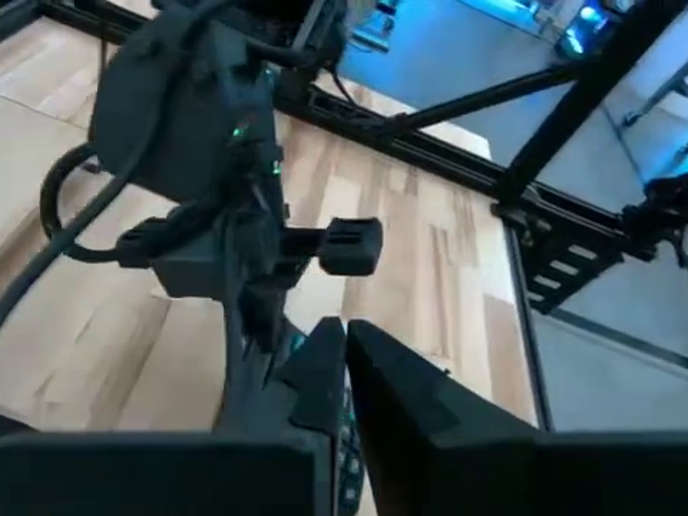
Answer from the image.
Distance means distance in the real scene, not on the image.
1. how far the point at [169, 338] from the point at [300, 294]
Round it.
About 0.15 metres apart.
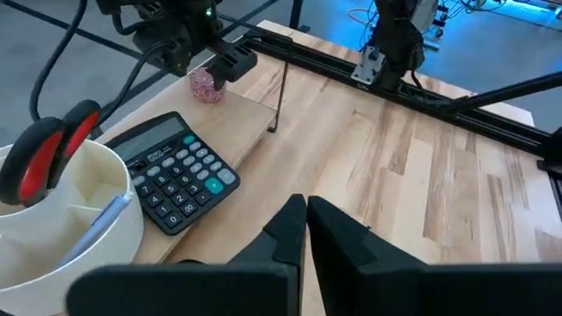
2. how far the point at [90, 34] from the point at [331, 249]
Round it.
About 2.86 metres apart.
